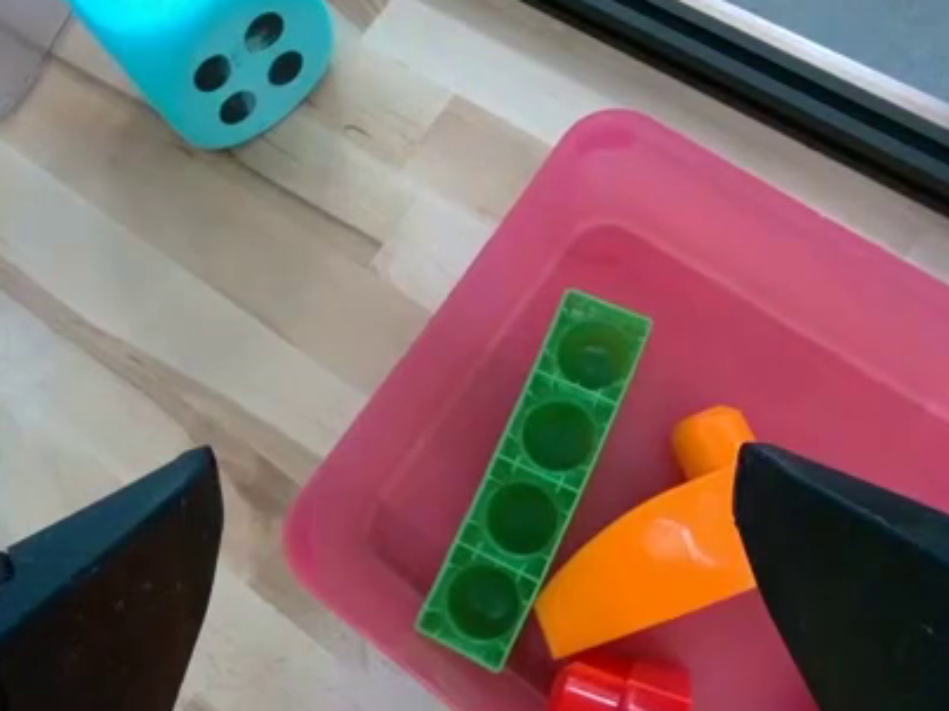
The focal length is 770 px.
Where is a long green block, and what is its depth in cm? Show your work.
Pixel: (493, 573)
Edges: (457, 651), (613, 306)
Apparent size = sqrt((613 - 457)^2 + (651 - 306)^2) = 379 px
True size: about 12.6 cm
Distance from the camera = focal length * true size / apparent size = 770 * 12.6 / 379 = 25.6 cm
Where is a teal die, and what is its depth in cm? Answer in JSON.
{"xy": [206, 12], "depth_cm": 27.4}
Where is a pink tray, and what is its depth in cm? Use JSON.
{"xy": [881, 375], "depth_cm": 28.2}
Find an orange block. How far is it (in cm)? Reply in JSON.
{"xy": [660, 566], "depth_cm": 24.5}
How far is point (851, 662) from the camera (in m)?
0.083
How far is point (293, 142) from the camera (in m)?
0.343
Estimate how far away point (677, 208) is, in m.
0.292
